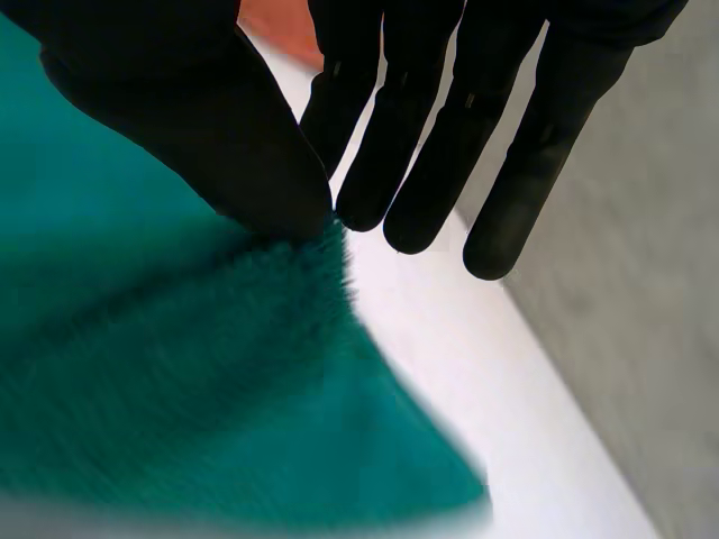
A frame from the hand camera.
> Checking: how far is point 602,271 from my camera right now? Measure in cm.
~55.8 centimetres
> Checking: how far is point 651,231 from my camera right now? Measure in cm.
~52.9 centimetres
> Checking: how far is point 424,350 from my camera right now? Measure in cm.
~33.3 centimetres
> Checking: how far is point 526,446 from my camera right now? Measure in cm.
~37.2 centimetres
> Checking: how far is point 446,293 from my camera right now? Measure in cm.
~43.2 centimetres
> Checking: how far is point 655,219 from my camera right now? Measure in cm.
~52.7 centimetres
